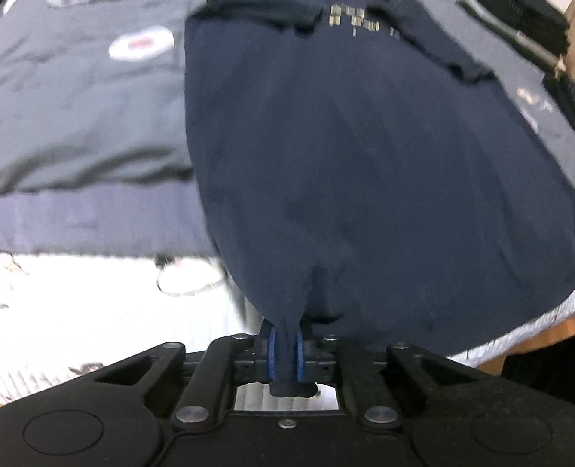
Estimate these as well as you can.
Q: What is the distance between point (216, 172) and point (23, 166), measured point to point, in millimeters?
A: About 159 mm.
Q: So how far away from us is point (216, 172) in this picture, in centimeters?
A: About 19.9 cm.
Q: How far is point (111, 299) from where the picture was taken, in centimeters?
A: About 17.5 cm.
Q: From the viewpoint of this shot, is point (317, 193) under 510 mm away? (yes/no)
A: Yes.
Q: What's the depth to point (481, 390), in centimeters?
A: About 6.1 cm.
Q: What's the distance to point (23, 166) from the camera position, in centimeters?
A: About 18.0 cm.
